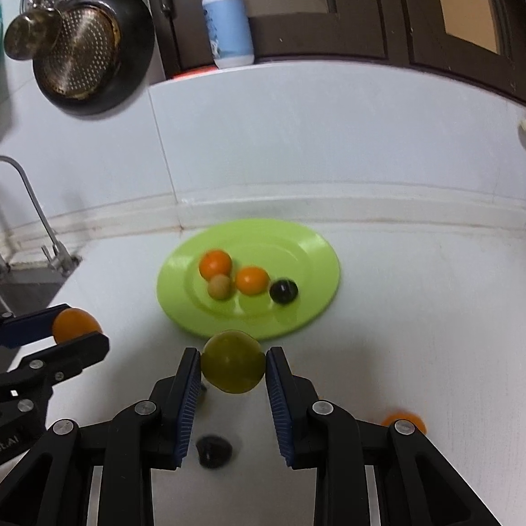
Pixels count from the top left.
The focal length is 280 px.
Picture this frame reflected across its vertical center line. On which side of the tap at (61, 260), right or left, does the soap bottle at (229, 45) land?
Answer:
Left
Hauling the soap bottle at (229, 45) over to the tap, which side of the soap bottle at (229, 45) is the trailing side, right or left?
Answer:
Right
If the photo were rotated 90 degrees clockwise, which would be further left: the tap or the soap bottle at (229, 45)?
Answer:
The tap
In a list sorted by decreasing x-coordinate, would an object exactly at the image centre come before or after the pan at (97, 63)?
Answer:
Before
In a Cartesian frame with y pointing up over the image, would subtracting the y of the tap from the y of the yellow-green fruit at (232, 360) give a negative or positive number?
Answer:
Negative
